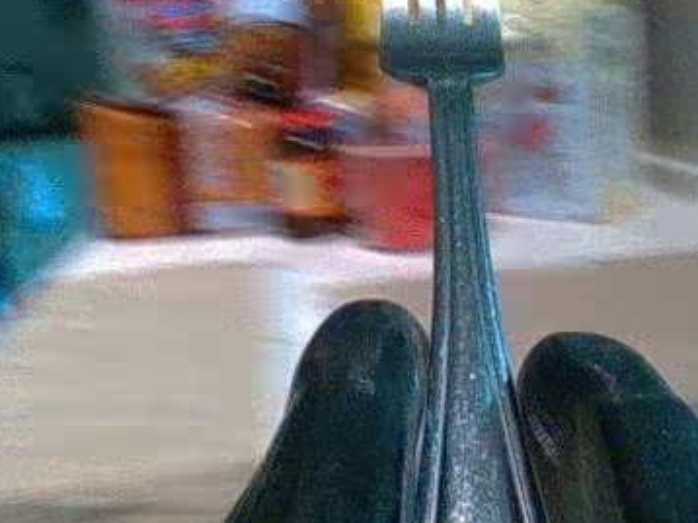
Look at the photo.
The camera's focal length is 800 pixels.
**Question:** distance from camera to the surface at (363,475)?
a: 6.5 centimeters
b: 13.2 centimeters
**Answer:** a: 6.5 centimeters

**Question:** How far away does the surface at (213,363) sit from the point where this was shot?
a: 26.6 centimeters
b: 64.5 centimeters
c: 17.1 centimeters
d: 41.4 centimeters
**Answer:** d: 41.4 centimeters

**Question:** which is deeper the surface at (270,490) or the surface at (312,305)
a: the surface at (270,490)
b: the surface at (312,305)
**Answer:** b: the surface at (312,305)

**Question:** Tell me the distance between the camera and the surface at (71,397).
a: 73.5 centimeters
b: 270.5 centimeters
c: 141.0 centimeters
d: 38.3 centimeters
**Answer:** d: 38.3 centimeters

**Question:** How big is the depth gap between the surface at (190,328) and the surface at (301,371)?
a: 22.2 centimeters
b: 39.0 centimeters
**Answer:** b: 39.0 centimeters

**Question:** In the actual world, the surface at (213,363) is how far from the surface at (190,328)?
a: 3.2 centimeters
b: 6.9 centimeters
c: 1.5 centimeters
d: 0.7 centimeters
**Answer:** b: 6.9 centimeters

